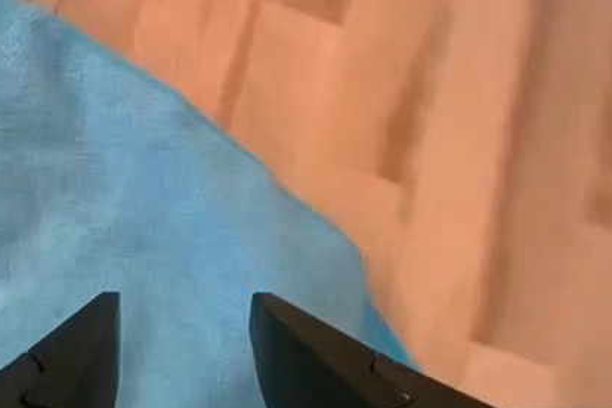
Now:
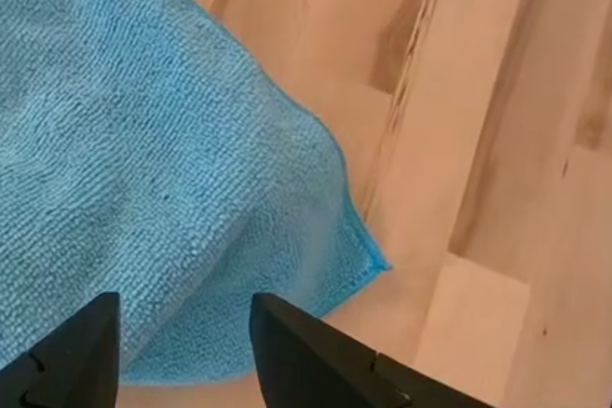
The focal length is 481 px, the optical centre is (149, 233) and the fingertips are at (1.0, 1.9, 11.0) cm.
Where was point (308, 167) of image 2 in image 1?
[328, 279]
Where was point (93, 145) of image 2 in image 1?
[112, 272]
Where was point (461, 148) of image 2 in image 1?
[475, 234]
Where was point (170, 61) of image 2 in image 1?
[184, 181]
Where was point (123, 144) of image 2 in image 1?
[142, 268]
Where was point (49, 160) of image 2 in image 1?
[68, 291]
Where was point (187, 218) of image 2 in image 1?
[212, 348]
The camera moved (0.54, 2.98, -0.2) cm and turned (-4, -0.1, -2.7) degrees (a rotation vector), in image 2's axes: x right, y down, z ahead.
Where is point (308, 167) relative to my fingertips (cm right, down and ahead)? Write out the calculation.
Same point in image 1: (328, 279)
Lens distortion: small
Corrected for the turn = (328, 279) rotated by (4, 0.1, 2.7) degrees = (327, 254)
Parallax in y = 254 - 167 = 87 px
Pixels from centre = 254 - 233 = 21 px
Depth = (focal length * move down - pixels from centre * move ahead) / parallax = (481 * 2.98 - 21 * (-0.2)) / 87 = (1433.38 - (-4.2)) / 87 = 1437.58 / 87 = 16.5 cm
Right of the camera = (x - centre x) * depth / focal length = (308 - 149) * 16.5 / 481 = 5.5 cm
Down from the camera = (y - centre y) * depth / focal length = (167 - 233) * 16.5 / 481 = -2.3 cm
Offset = (right, down, depth) - fingertips = (5.5, -2.3, 16.5) - (1.0, 1.9, 11.0) = (4.5, -4.2, 5.5) cm
Between the fingers? no
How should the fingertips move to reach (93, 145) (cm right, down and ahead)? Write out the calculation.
Same point in image 1: (112, 272)
Lens distortion: small
Corrected for the turn = (112, 272) rotated by (4, 0.1, 2.7) degrees = (112, 237)
Parallax in y = 237 - 145 = 92 px
Pixels from centre = 237 - 233 = 4 px
Depth = (focal length * move down - pixels from centre * move ahead) / parallax = (481 * 2.98 - 4 * (-0.2)) / 92 = (1433.38 - (-0.8)) / 92 = 1434.18 / 92 = 15.6 cm
Right of the camera = (x - centre x) * depth / focal length = (93 - 149) * 15.6 / 481 = -1.8 cm
Down from the camera = (y - centre y) * depth / focal length = (145 - 233) * 15.6 / 481 = -2.9 cm
Offset = (right, down, depth) - fingertips = (-1.8, -2.9, 15.6) - (1.0, 1.9, 11.0) = (-2.8, -4.8, 4.6) cm
Between the fingers? no
